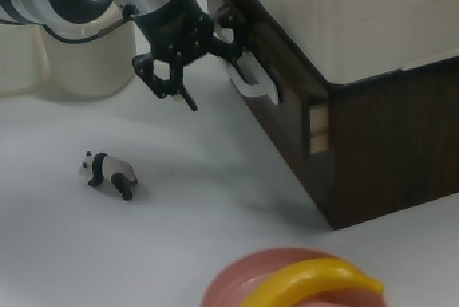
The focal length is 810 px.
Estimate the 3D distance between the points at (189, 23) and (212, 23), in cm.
4.4
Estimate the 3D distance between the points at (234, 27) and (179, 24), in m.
0.08
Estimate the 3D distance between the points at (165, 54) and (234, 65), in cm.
9.2
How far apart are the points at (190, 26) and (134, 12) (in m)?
0.07
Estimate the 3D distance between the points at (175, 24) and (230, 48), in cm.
10.6
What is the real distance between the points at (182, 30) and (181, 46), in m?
0.04
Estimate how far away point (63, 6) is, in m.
0.80
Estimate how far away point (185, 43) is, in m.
0.97
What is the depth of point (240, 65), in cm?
100.8
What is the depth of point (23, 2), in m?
0.82
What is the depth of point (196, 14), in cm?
94.0
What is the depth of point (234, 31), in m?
0.97
